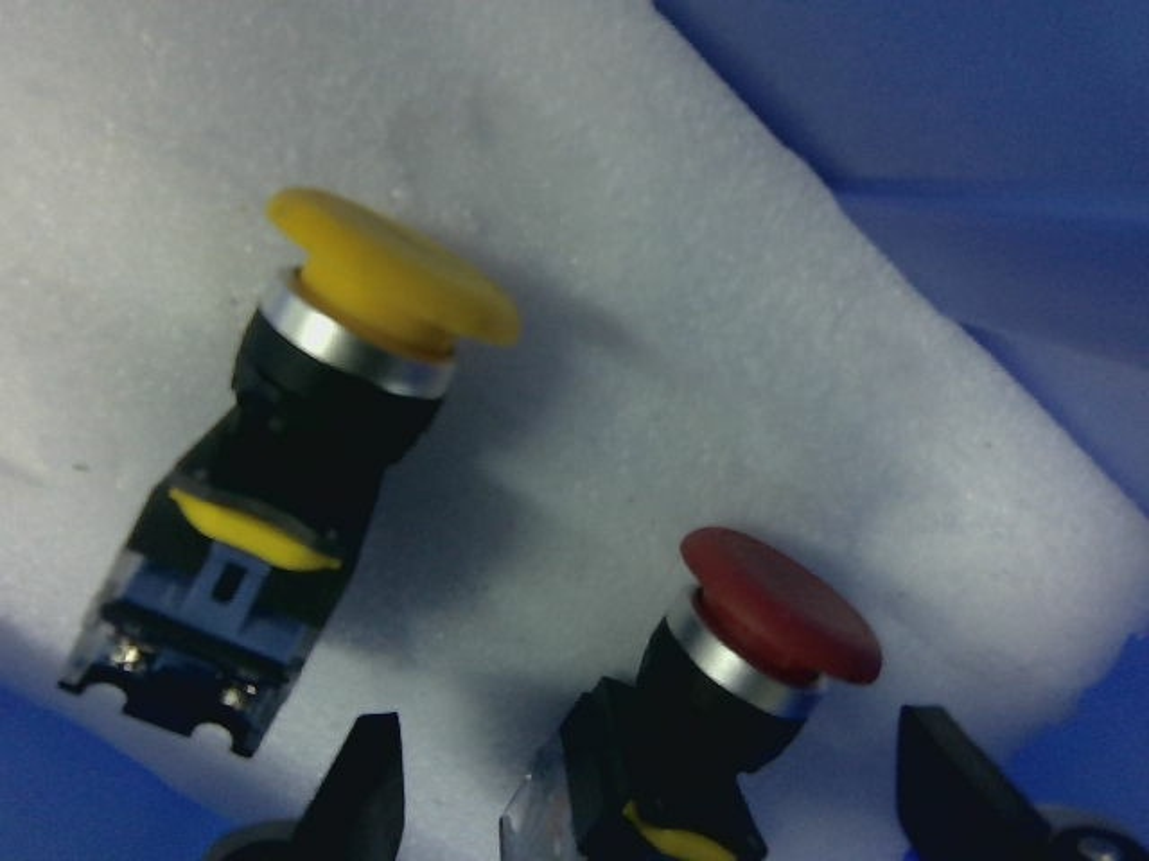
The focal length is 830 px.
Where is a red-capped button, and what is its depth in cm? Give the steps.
Pixel: (763, 605)
Edges: (682, 544), (868, 683)
Size in the image = √((868 − 682)² + (683 − 544)²) = 232 px
True size ≈ 3.8 cm
Distance from the camera = focal length × true size / size in the image = 830 × 3.8 / 232 = 13.6 cm
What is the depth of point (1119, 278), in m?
0.092
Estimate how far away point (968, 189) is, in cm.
10.4
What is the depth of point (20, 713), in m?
0.153
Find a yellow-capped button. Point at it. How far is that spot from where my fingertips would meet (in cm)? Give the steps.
Where the fingertips would meet: at (644, 731), depth ≈ 16.0 cm
Yellow-capped button: at (372, 273), depth ≈ 11.3 cm
Ahead = object depth − fingertip depth = 11.3 − 16.0 = -4.7 cm
Right of the fingertips ≈ -4.1 cm
Down from the fingertips ≈ -7.9 cm
Distance = √(ahead² + right² + down²) = √((-4.7)² + (-4.1)² + (-7.9)²) = 10.1 cm
